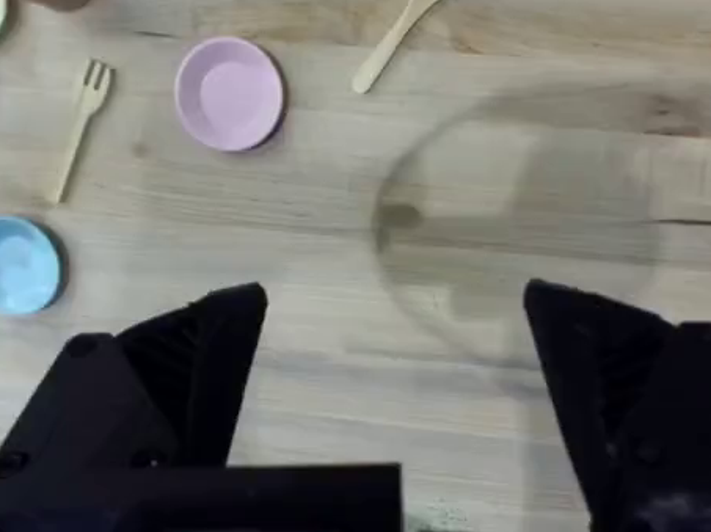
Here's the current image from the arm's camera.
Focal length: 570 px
- I'm wondering whether the pink plate is less wide than 100 mm. True or false?
- true
- Camera distance of the pink plate? Roughly is fine.
- The pink plate is at a depth of 413 mm.
- What's the z-distance of the fork at pixel (98,74) from the camera? Roughly is fine.
- Relative to the camera, the fork at pixel (98,74) sits at a depth of 426 mm.
